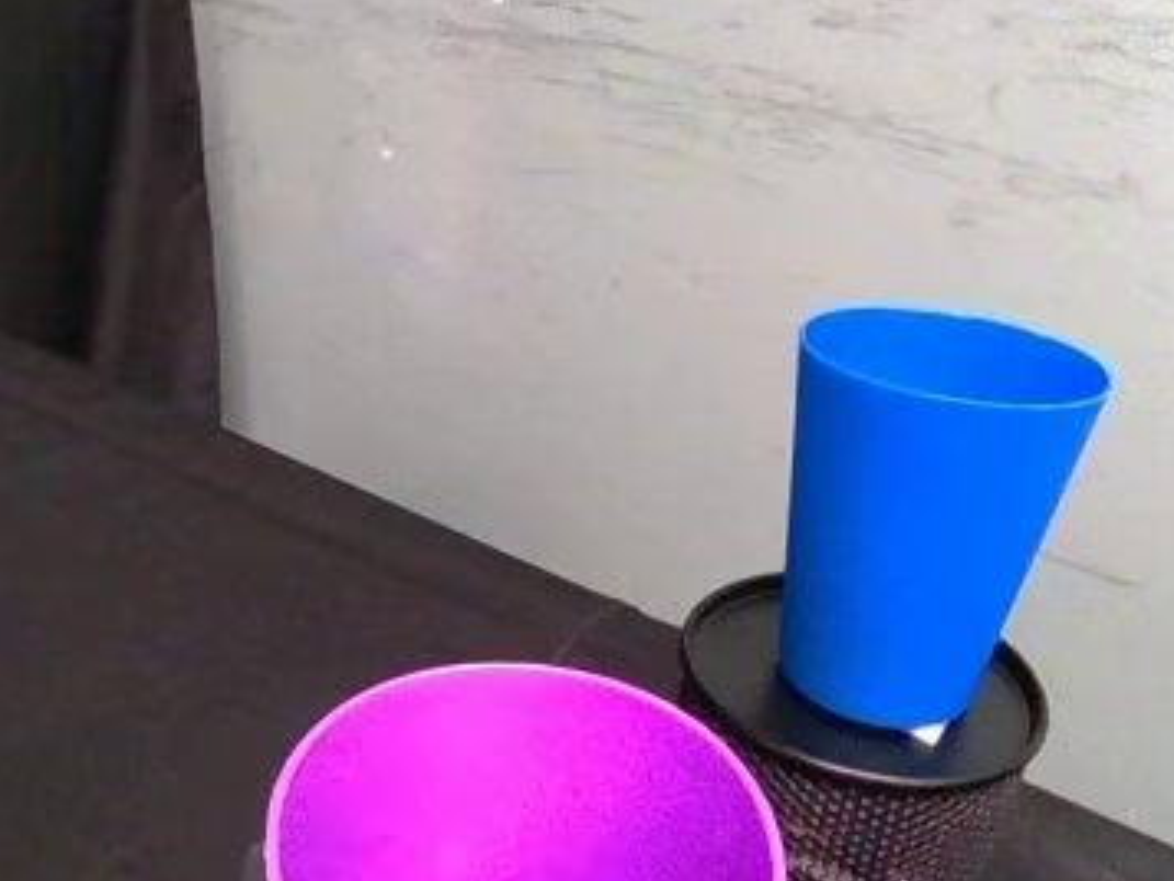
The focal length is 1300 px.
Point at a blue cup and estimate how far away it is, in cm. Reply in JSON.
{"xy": [945, 425], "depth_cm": 24.7}
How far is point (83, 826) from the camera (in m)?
0.380
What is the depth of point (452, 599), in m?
0.505
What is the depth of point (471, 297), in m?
0.871
